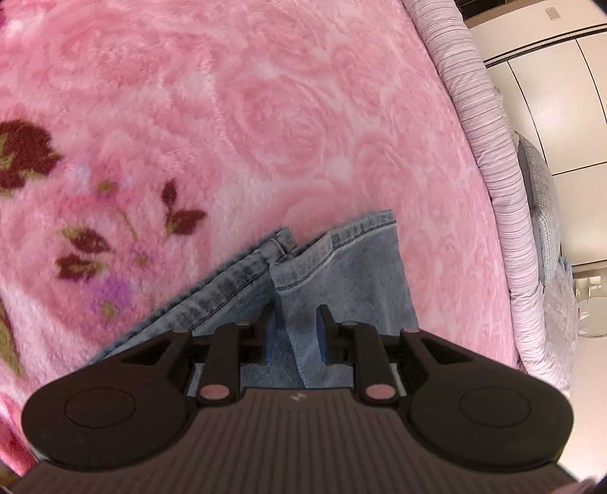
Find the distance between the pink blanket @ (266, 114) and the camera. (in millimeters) About 180 millimeters from the camera.
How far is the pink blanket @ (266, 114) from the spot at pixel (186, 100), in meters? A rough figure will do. Looks like 0.06 meters.
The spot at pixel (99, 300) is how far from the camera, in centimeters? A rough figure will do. Close to 10 centimeters.
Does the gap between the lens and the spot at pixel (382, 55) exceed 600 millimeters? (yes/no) no
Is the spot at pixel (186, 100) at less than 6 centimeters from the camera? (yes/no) no
